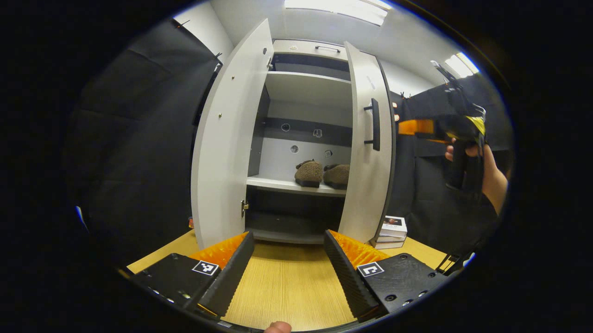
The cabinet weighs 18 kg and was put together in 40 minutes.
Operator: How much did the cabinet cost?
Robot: The photo doesn't show what the cabinet cost, so I can't tell.
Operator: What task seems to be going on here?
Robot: Someone seems to be using hand-held grippers to open a cabinet or handle the things in it.
Operator: hey which is further back, the white shoe cabinet at (305,88) or the spot at (337,200)
Tell me briefly.
Robot: That would be the spot at (337,200).
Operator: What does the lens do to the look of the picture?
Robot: It's a wide fisheye view, with a round image, curved edges and black corners.
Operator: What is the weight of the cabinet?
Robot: The cabinet weighs 18 kg.
